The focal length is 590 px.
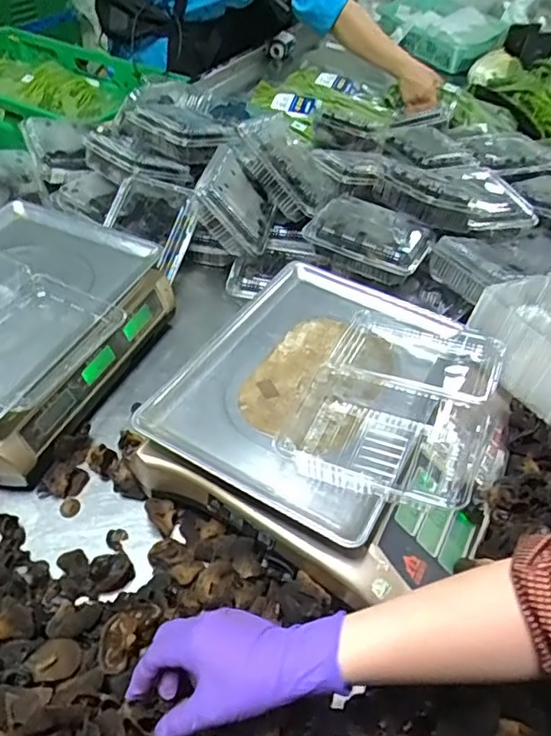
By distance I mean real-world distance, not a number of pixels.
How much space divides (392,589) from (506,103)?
3.865ft

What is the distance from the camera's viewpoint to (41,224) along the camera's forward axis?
0.808 meters

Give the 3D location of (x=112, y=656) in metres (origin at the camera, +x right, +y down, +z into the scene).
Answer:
(-0.138, 0.243, 0.499)

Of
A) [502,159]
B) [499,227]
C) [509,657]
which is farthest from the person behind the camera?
[502,159]

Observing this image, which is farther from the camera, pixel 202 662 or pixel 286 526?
pixel 286 526

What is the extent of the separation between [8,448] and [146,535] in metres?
0.169

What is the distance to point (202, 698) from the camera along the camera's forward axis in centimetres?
40.3

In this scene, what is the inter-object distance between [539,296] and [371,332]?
26.6cm

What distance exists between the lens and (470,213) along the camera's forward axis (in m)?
0.878

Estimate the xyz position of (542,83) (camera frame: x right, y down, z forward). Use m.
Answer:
(0.594, -0.634, 1.316)

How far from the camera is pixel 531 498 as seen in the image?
2.148 ft

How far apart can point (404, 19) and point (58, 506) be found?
1.444m

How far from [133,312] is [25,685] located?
442 mm

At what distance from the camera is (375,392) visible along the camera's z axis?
63.4 cm

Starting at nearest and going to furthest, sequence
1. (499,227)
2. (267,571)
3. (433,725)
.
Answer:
(433,725) → (267,571) → (499,227)

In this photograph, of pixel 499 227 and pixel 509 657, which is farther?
pixel 499 227

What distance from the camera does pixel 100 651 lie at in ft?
1.631

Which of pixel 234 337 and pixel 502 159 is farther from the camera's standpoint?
pixel 502 159

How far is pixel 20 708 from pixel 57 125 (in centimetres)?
92.1

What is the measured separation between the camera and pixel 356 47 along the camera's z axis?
124.3 cm

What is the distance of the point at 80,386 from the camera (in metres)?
0.684

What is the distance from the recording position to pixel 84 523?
2.050 feet

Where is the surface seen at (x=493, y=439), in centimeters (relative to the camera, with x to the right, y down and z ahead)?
(25.7, 8.3, 69.4)
